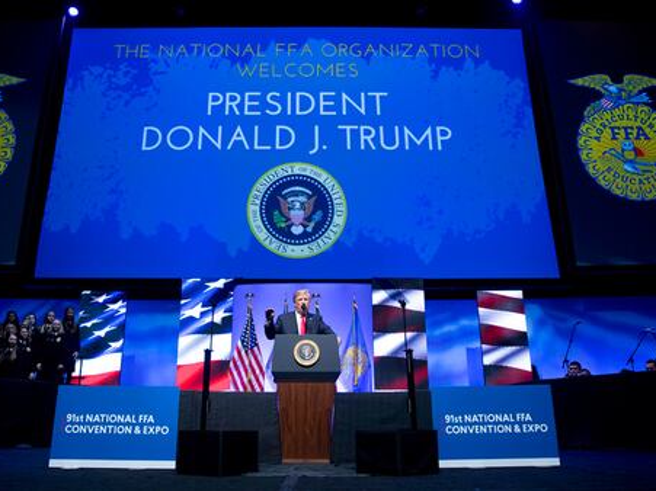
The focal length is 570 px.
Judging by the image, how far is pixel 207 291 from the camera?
7.42 meters

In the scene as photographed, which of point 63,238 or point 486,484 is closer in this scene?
point 486,484

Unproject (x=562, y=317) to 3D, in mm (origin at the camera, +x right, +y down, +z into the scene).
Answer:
(3691, 1137, 9201)

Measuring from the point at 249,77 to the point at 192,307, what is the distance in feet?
11.0

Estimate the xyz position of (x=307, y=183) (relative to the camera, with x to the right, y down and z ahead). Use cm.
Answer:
(-27, -81, 755)

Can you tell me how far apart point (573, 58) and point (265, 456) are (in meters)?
7.30

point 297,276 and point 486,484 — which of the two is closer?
point 486,484

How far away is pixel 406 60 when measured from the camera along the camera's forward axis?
832cm

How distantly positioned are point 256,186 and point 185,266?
4.56 ft

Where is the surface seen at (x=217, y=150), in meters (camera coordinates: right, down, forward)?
(-1.49, -1.28, 7.64)

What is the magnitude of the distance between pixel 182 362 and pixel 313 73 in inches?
173

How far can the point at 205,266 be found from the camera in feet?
23.6

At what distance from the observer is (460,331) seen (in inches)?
342

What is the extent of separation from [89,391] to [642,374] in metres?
5.31

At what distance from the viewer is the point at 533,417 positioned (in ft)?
12.5

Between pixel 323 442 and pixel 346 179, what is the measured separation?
4085mm

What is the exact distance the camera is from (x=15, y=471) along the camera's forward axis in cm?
370

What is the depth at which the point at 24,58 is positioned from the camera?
820cm

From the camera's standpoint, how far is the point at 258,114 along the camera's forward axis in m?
7.89

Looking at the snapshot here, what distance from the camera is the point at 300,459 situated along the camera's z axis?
13.6 ft
